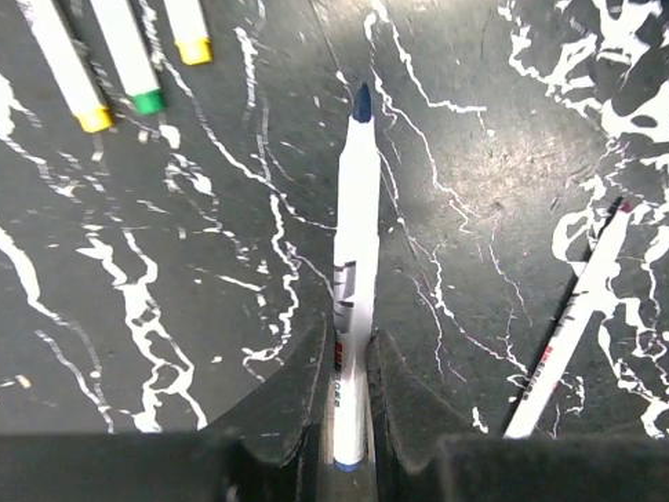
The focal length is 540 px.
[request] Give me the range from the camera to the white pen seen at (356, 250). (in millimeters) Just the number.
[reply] 121
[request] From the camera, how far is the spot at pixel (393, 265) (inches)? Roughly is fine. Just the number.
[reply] 9
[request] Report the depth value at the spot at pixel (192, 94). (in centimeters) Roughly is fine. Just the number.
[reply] 21
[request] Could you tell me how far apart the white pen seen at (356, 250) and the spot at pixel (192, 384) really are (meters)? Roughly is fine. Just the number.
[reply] 0.16
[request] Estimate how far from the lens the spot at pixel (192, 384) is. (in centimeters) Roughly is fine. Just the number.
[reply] 25
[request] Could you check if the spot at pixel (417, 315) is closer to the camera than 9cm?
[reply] no
